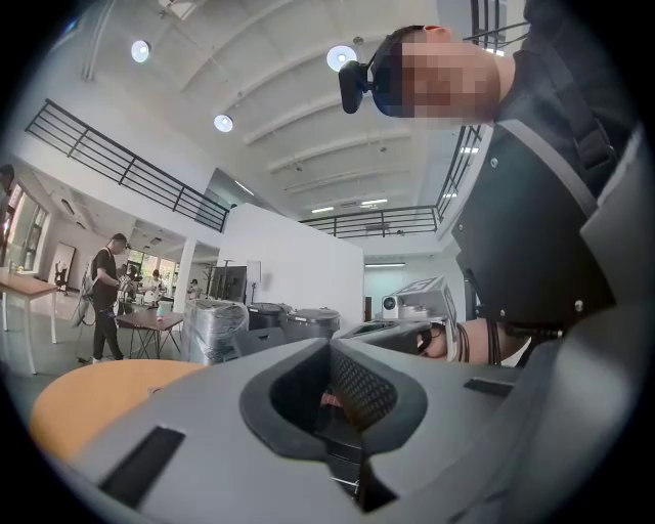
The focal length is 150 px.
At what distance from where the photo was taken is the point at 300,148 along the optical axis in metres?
5.177

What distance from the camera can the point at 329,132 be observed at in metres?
4.500

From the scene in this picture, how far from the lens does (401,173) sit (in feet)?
18.696

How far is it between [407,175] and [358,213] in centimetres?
337.1

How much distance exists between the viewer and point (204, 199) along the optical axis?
4.005 meters

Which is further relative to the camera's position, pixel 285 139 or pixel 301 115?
pixel 285 139

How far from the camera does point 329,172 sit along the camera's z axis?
6152 millimetres

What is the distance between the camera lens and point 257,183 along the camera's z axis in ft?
19.144

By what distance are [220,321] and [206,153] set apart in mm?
5739

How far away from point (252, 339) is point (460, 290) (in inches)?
233.83

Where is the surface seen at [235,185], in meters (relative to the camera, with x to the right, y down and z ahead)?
(-4.291, -3.383, 6.235)

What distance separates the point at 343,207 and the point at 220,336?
297.11 inches

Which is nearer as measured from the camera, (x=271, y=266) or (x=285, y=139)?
(x=271, y=266)

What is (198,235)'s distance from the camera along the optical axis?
377.4 cm

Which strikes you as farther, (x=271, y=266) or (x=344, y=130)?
(x=344, y=130)

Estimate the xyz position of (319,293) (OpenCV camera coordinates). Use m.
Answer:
(-0.142, 0.663, 2.823)

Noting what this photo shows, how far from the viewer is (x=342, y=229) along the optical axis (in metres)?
5.161

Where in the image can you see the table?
(93, 399)
